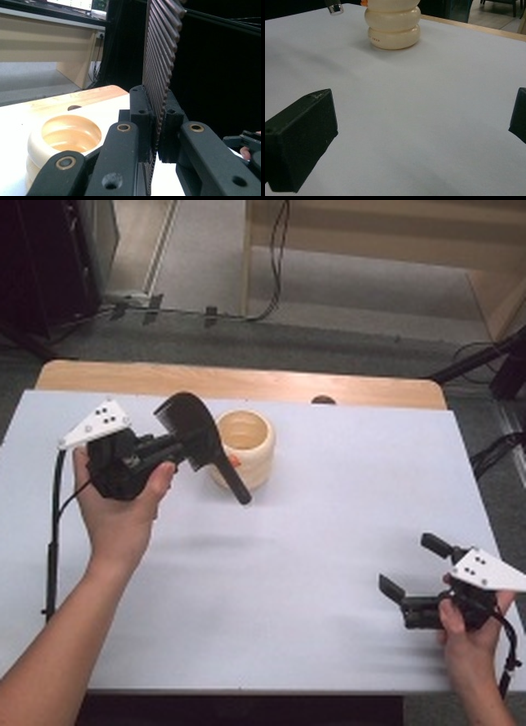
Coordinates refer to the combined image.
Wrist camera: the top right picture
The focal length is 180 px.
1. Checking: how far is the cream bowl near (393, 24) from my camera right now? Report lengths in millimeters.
297 millimeters.
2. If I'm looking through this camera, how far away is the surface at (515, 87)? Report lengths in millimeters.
Depth: 220 millimeters.
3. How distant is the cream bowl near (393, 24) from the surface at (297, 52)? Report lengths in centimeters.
roughly 19.3 centimeters
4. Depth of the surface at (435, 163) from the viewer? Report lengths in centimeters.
About 15.0 centimeters from the camera.
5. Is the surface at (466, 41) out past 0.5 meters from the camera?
Nope
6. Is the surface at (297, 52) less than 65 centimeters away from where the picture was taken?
Yep
